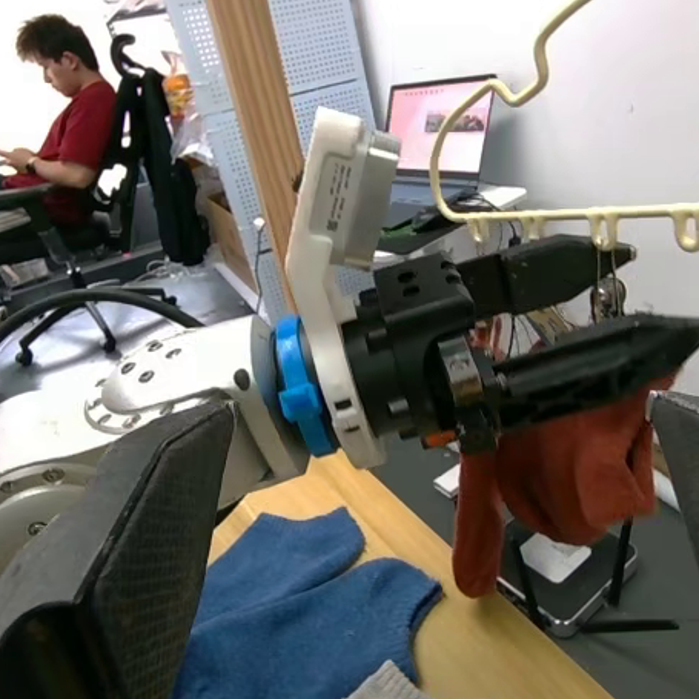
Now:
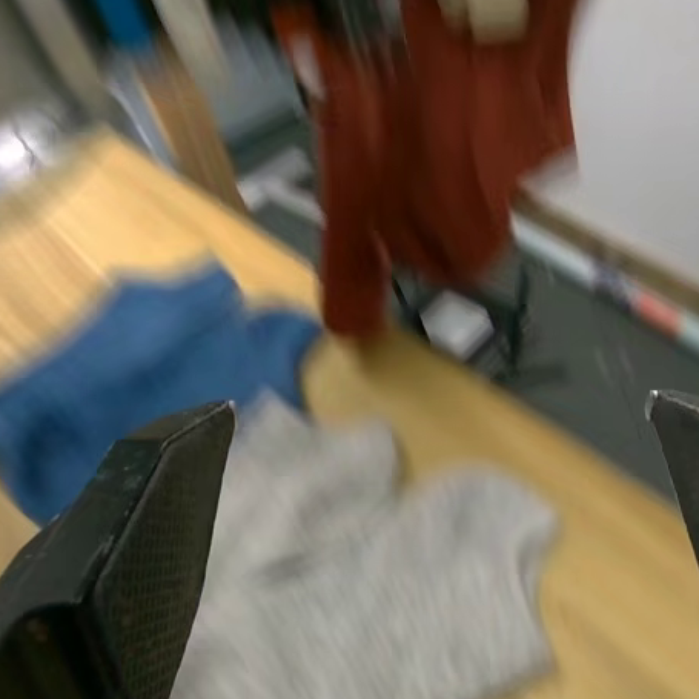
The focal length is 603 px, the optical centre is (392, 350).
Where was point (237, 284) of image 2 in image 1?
[366, 544]
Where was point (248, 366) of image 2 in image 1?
[368, 624]
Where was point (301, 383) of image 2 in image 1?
[416, 648]
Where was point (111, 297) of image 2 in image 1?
[253, 536]
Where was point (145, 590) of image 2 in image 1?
on the gripper
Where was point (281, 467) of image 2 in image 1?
out of view
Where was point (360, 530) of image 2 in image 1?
out of view
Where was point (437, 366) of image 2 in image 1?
[542, 644]
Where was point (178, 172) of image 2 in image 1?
hidden
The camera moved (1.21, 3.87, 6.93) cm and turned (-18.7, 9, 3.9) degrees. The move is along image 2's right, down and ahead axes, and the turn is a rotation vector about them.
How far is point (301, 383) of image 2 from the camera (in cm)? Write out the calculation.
In image 1: (416, 648)
Lens distortion: small
Without the rotation = (416, 648) rotated by (18.7, -9, -3.9) degrees = (335, 432)
Parallax in y = 432 - 383 = 49 px
Pixels from centre = 432 - 350 = 82 px
Depth = (focal length * move down - pixels from centre * move ahead) / parallax = (603 * 3.87 - 82 * 6.93) / 49 = (2333.61 - 568.26) / 49 = 1765.35 / 49 = 36.0 cm
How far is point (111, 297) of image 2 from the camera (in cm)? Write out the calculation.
In image 1: (253, 536)
Lens distortion: small
Without the rotation = (253, 536) rotated by (18.7, -9, -3.9) degrees = (164, 349)
Parallax in x = 164 - 111 = 53 px
Pixels from centre = 164 - 392 = -228 px
Depth = (focal length * move right - pixels from centre * move ahead) / parallax = (603 * 1.21 - (-228) * 6.93) / 53 = (729.63 - (-1580.04)) / 53 = 2309.67 / 53 = 43.6 cm
